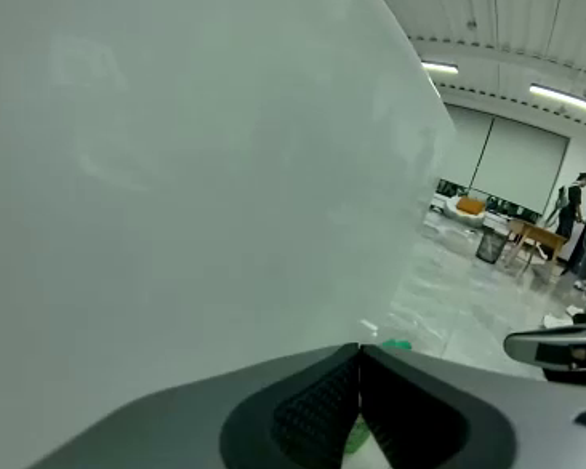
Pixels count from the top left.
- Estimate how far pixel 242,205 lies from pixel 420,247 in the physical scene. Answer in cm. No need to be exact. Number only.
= 170
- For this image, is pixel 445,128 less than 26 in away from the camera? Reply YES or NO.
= YES
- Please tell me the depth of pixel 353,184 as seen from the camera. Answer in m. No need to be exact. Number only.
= 0.26
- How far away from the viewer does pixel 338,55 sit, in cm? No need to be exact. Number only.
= 16
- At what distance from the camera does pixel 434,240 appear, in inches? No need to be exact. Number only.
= 76
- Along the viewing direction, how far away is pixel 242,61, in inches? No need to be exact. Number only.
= 5
